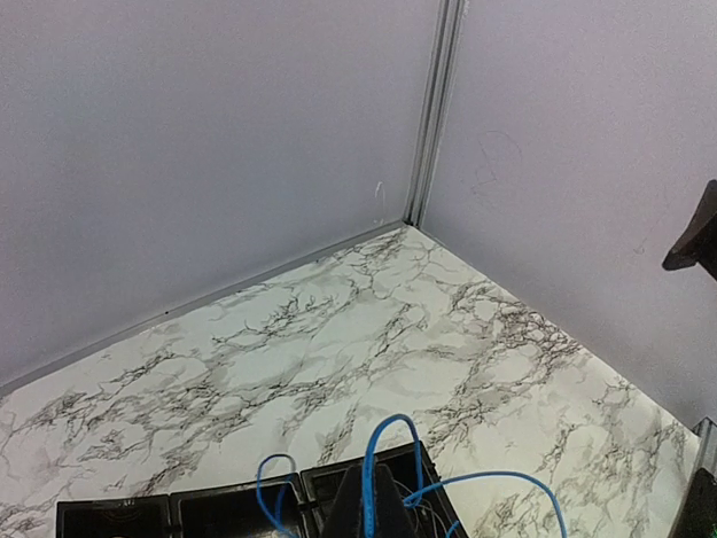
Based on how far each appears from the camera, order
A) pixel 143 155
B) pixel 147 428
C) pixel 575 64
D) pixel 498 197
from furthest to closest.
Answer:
pixel 498 197, pixel 575 64, pixel 143 155, pixel 147 428

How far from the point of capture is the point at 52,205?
1.200 feet

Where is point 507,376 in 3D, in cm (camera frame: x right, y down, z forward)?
(21.1, 15.2, 50.7)

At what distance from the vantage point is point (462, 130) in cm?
68.6

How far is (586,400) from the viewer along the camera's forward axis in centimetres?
47.6

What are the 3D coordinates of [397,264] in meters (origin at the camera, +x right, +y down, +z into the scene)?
(0.070, -0.008, 0.696)

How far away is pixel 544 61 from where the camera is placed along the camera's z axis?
1.669ft

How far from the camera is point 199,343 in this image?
511 millimetres

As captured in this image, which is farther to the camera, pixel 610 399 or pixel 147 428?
pixel 610 399

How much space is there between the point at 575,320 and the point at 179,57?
738 mm

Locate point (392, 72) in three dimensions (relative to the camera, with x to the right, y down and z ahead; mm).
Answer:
(58, -336, 605)

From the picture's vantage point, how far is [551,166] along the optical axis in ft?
1.876

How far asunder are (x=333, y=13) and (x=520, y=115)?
344 mm

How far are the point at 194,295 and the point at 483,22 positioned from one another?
26.50 inches

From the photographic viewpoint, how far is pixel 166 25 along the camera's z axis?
1.152ft

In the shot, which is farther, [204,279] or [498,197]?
[498,197]

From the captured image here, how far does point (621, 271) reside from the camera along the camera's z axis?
0.527m

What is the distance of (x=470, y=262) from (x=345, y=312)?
0.327 m

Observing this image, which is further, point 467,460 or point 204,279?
point 204,279

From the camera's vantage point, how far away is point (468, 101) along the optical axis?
650 millimetres

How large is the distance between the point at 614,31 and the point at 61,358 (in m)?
0.939

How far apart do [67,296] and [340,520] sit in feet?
1.772

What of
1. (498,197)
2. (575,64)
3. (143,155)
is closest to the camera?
(143,155)
